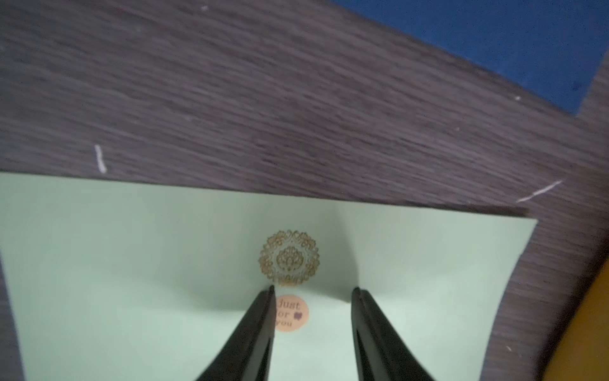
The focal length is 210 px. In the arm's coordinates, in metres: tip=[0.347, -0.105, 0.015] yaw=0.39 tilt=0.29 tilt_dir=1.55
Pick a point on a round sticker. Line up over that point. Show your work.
Round sticker: at (292, 313)
Where the gripper would land: (307, 299)
Offset right in the picture ≈ -0.008 m
Offset up in the picture ≈ -0.008 m
Picture right, in the arm's axes = (cos(yaw), sin(yaw)) = (cos(0.39), sin(0.39)) = (0.925, 0.380)
Picture up, in the arm's axes = (-sin(yaw), cos(yaw)) = (-0.380, 0.925)
Move = offset right * picture right + offset up * picture up = -0.008 * (0.925, 0.380) + (-0.008) * (-0.380, 0.925) = (-0.004, -0.010) m
Goal = tip + move = (0.347, -0.105) + (-0.004, -0.010) = (0.343, -0.115) m
Length of the move = sqrt((-0.004)^2 + (-0.010)^2) = 0.011 m
Lined up before moving (within 0.02 m)? 0.011 < 0.02, so yes
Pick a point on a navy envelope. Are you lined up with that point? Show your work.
Navy envelope: at (494, 43)
Where the gripper would land: (307, 299)
Offset right in the picture ≈ 0.071 m
Offset up in the picture ≈ 0.101 m
Picture right, in the arm's axes = (cos(yaw), sin(yaw)) = (cos(0.39), sin(0.39)) = (0.925, 0.380)
Picture up, in the arm's axes = (-sin(yaw), cos(yaw)) = (-0.380, 0.925)
Move = offset right * picture right + offset up * picture up = 0.071 * (0.925, 0.380) + 0.101 * (-0.380, 0.925) = (0.027, 0.120) m
Goal = tip + move = (0.347, -0.105) + (0.027, 0.120) = (0.374, 0.015) m
Length of the move = sqrt(0.027^2 + 0.120^2) = 0.123 m
Lined up (within 0.02 m)? 0.123 >= 0.02, so no
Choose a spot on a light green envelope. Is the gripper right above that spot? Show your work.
Light green envelope: at (132, 264)
Where the gripper would land: (307, 299)
Offset right in the picture ≈ -0.072 m
Offset up in the picture ≈ 0.022 m
Picture right, in the arm's axes = (cos(yaw), sin(yaw)) = (cos(0.39), sin(0.39)) = (0.925, 0.380)
Picture up, in the arm's axes = (-sin(yaw), cos(yaw)) = (-0.380, 0.925)
Move = offset right * picture right + offset up * picture up = -0.072 * (0.925, 0.380) + 0.022 * (-0.380, 0.925) = (-0.075, -0.007) m
Goal = tip + move = (0.347, -0.105) + (-0.075, -0.007) = (0.272, -0.112) m
Length of the move = sqrt((-0.075)^2 + (-0.007)^2) = 0.075 m
Lined up (within 0.02 m)? 0.075 >= 0.02, so no
